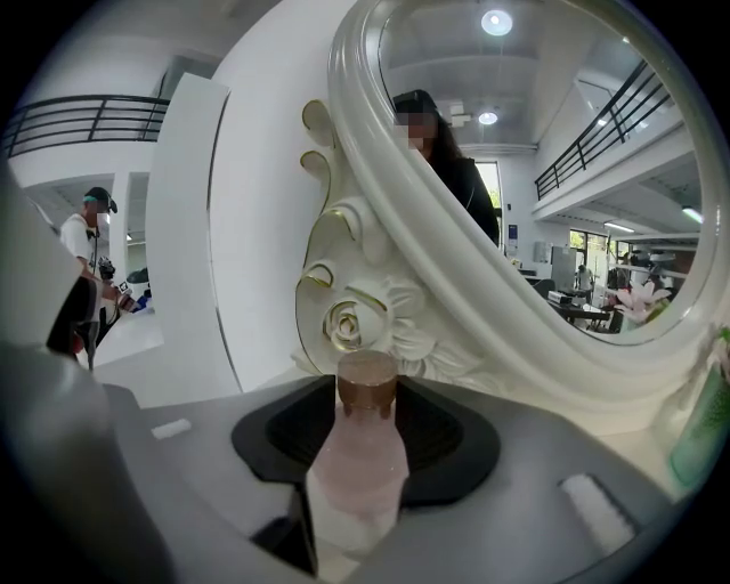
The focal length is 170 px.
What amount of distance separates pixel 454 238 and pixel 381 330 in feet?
0.260

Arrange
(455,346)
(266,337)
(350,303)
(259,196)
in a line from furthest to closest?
1. (266,337)
2. (259,196)
3. (350,303)
4. (455,346)

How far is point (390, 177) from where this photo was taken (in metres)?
0.098

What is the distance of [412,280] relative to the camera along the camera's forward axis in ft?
0.376

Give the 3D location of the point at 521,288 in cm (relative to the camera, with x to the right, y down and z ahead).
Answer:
(8.7, -0.1, 7.7)

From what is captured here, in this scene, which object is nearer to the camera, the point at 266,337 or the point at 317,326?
the point at 317,326

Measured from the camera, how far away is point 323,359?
16.9 cm

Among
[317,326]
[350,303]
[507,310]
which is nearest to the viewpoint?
[507,310]

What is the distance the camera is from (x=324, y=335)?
158mm

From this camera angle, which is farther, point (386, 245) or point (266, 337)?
point (266, 337)

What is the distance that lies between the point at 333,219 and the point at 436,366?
0.142m

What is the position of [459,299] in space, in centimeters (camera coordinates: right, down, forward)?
(5.5, 0.5, 9.5)

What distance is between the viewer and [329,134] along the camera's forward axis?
4.66 inches

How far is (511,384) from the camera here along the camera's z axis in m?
0.089

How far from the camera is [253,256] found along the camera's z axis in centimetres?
28.8

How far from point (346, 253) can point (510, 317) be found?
123 millimetres

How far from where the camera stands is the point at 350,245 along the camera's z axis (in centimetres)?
13.5

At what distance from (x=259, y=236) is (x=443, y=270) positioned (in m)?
0.299

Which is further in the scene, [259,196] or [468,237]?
[259,196]

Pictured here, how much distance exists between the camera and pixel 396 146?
9.2 centimetres

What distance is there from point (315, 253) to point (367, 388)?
0.406ft

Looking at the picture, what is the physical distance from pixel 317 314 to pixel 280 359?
22.5 cm

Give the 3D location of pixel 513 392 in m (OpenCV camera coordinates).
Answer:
(0.105, 0.073, 0.089)
